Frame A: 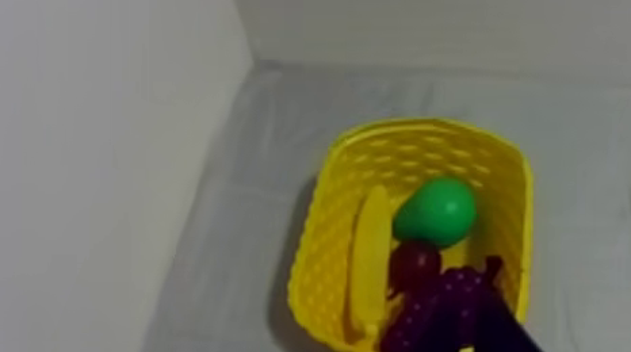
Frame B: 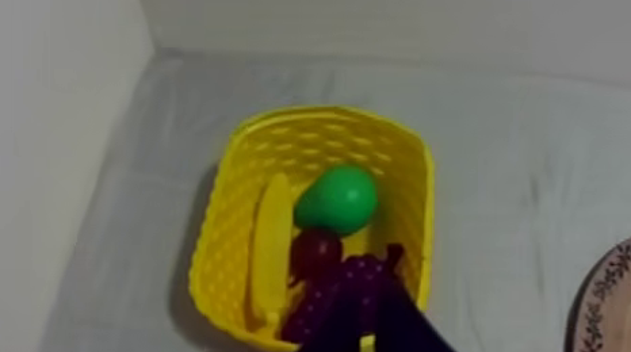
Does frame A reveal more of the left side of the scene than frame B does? Yes.
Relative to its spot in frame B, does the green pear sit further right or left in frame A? Right.
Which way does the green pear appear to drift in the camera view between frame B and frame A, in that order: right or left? Right.
